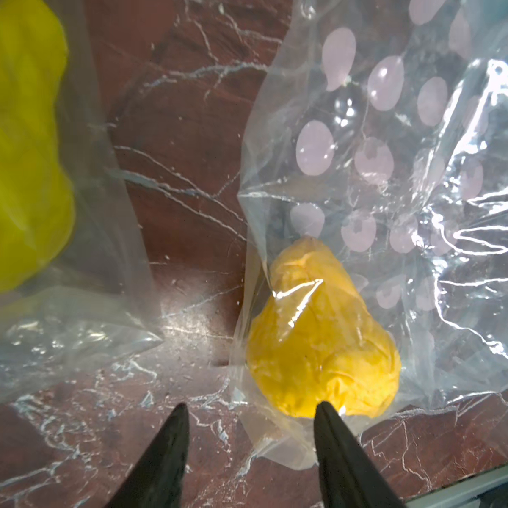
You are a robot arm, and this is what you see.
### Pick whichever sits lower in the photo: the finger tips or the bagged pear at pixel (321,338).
the finger tips

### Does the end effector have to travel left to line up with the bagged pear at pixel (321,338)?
nope

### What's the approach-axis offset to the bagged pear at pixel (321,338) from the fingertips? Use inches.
1.3 in

